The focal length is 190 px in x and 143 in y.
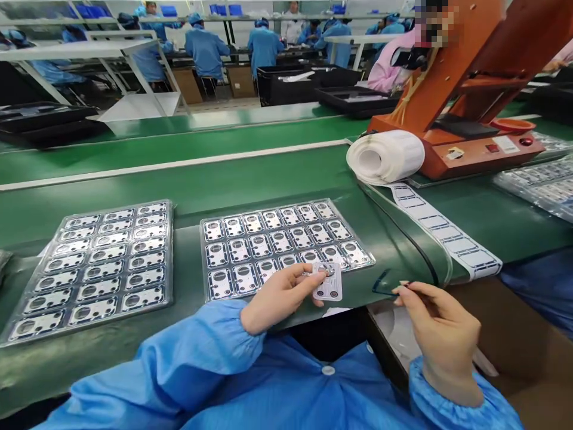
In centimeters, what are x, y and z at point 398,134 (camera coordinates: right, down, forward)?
(26.9, -25.7, 46.1)

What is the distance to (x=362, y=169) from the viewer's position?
549 mm

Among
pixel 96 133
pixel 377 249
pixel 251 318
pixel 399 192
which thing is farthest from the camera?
pixel 96 133

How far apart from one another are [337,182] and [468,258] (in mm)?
387

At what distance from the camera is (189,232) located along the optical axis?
0.45m

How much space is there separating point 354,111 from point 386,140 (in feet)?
2.27

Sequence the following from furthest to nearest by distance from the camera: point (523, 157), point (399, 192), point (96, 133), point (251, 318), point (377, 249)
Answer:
point (96, 133), point (523, 157), point (399, 192), point (377, 249), point (251, 318)

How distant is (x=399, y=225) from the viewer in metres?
0.44

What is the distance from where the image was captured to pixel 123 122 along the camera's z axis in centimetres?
170.7

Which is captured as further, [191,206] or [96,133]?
[96,133]

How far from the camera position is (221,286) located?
0.34m

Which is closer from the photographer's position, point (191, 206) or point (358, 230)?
point (358, 230)

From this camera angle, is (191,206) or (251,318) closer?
(251,318)

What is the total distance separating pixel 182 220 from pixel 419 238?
57.2cm

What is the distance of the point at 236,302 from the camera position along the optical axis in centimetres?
25.6

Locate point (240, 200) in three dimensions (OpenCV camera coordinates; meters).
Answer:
(-0.131, -0.053, 0.545)

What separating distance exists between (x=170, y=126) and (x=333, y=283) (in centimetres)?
175.3

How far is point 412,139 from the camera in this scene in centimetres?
46.2

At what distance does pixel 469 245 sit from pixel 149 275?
65.3 cm

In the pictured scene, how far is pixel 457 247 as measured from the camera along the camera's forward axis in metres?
0.40

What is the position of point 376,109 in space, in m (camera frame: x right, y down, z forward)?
(0.457, -0.709, 0.977)

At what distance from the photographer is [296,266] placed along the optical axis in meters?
0.27

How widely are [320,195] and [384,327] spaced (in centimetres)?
46.5
